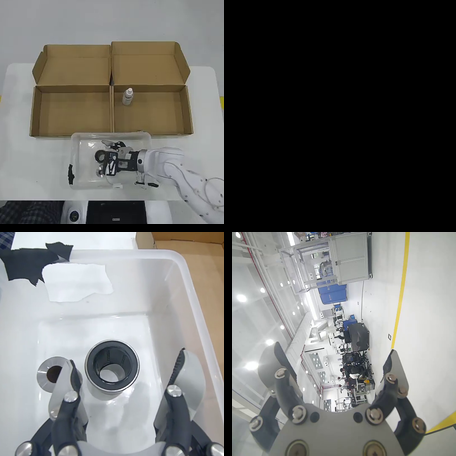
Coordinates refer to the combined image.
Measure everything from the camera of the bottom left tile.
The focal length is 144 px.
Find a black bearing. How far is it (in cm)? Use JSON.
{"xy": [94, 365], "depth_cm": 13.9}
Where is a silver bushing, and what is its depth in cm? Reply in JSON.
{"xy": [44, 377], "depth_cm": 14.4}
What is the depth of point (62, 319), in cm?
21.6
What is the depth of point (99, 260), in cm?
13.7
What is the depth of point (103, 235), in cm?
27.8
